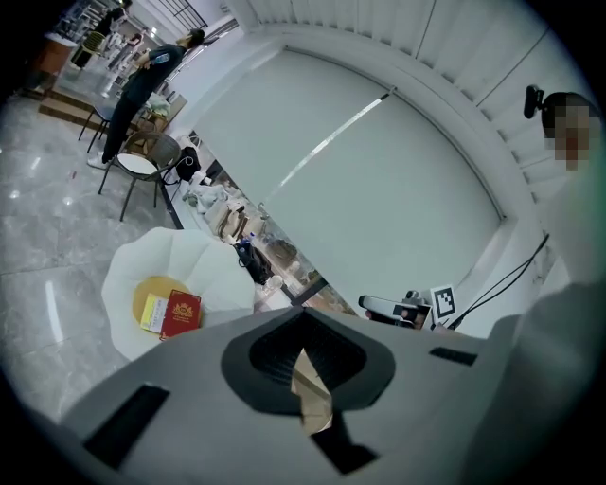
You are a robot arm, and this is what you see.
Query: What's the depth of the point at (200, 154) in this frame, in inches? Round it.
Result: About 57 in from the camera.
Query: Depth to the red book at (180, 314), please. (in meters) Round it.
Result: The red book at (180, 314) sits about 0.54 m away.
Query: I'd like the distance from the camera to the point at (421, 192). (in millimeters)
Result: Depth: 917 mm.
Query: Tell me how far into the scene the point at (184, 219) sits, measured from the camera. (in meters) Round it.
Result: Roughly 1.17 m from the viewpoint.
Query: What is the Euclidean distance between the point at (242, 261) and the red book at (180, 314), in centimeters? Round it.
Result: About 46 cm, straight-line.
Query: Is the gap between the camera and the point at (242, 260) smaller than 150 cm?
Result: yes
